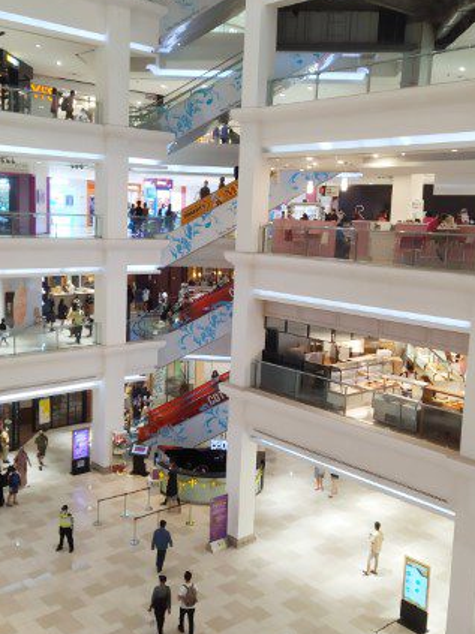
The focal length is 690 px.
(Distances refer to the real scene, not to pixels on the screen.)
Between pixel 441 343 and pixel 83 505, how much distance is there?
931 cm

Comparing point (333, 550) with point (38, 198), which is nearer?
point (333, 550)

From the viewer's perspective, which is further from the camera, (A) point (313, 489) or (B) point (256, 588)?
(A) point (313, 489)

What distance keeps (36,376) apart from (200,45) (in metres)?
11.1

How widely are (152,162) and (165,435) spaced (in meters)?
7.46

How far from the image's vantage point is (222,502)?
14.2m

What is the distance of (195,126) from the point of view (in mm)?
18653

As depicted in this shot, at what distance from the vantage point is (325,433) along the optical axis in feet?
40.8

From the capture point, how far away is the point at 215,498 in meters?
15.2

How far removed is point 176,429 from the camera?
18894 millimetres

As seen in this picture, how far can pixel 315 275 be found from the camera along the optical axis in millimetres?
12374

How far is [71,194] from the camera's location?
24.9 metres

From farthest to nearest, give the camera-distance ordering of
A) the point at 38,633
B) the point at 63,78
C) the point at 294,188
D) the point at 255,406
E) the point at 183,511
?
1. the point at 63,78
2. the point at 294,188
3. the point at 183,511
4. the point at 255,406
5. the point at 38,633

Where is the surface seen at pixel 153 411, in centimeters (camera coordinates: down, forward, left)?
(268, 1943, 238)

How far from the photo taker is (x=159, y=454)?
17.7 metres

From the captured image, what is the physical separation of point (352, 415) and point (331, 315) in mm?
1891

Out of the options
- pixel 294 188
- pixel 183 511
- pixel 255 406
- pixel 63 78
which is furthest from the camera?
pixel 63 78

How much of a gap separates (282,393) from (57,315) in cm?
998

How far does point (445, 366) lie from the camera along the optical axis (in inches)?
730

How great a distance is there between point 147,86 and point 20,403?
46.1ft

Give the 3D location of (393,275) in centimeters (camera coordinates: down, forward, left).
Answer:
(-67, 1101, -247)

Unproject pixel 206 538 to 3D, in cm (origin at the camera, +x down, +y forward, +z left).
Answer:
(473, 1466, 67)

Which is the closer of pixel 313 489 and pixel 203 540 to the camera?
pixel 203 540
